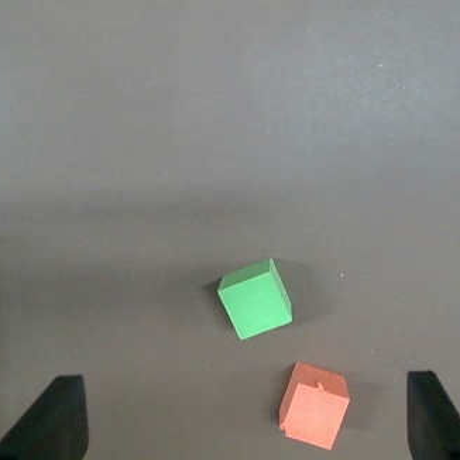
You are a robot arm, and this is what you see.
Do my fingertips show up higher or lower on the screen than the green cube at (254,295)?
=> lower
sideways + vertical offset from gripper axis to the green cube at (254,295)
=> left: 1.6 cm; down: 10.7 cm
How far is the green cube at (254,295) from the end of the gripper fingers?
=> about 41.3 cm
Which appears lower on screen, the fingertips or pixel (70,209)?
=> the fingertips
